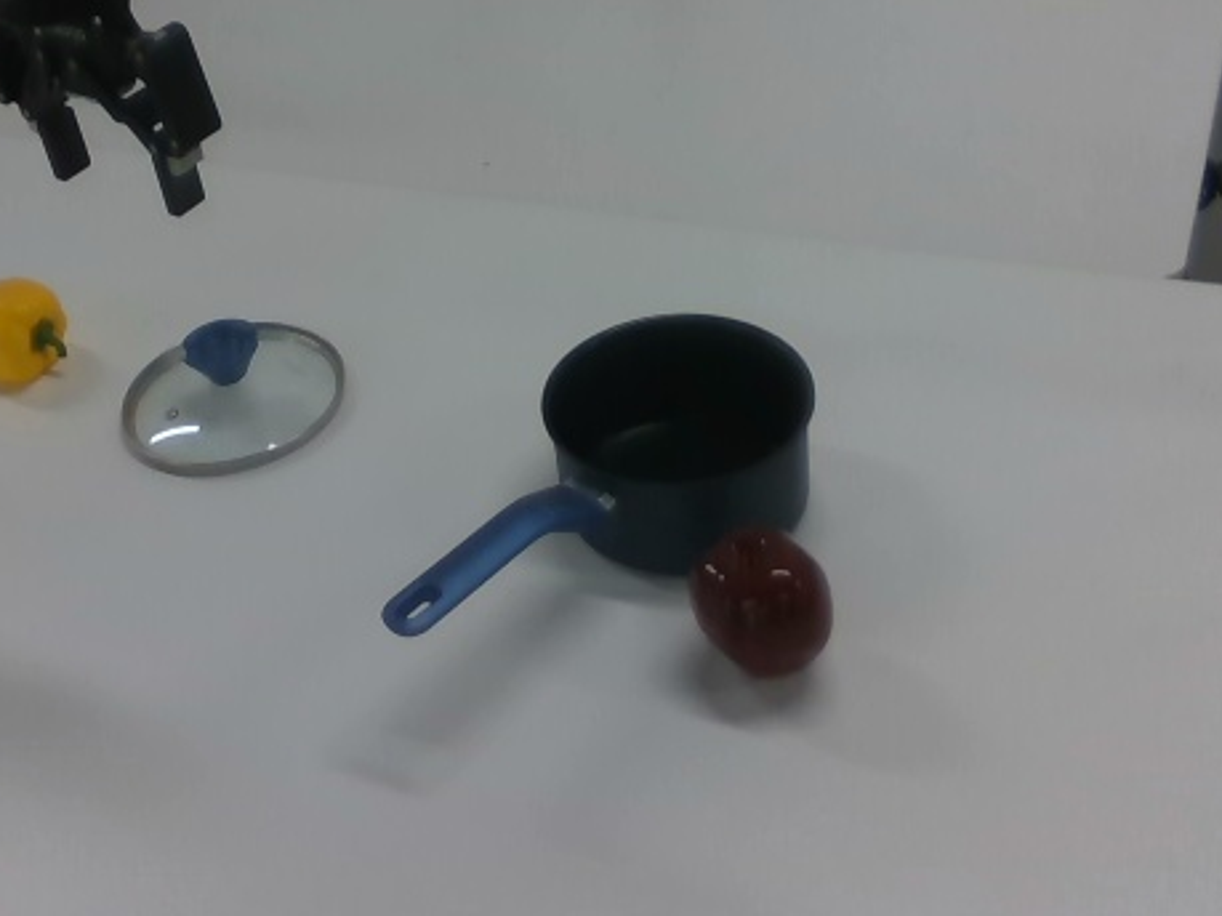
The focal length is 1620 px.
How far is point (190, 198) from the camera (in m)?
0.832
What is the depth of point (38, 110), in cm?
86.5
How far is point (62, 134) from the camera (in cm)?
88.5
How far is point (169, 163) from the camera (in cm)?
82.3
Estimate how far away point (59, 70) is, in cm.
83.1
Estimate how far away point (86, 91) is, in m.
0.827
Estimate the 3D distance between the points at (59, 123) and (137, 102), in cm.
9.0
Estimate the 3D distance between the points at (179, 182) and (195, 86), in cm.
5.6
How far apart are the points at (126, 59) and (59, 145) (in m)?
0.108
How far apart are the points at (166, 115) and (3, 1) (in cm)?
9.4
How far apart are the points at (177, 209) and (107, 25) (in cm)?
10.3
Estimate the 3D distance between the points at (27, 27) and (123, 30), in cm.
4.6
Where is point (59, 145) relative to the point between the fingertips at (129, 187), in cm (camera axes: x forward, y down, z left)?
1.1, -2.4, 4.0
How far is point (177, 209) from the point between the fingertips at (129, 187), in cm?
5.1
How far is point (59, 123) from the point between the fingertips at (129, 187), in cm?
5.3
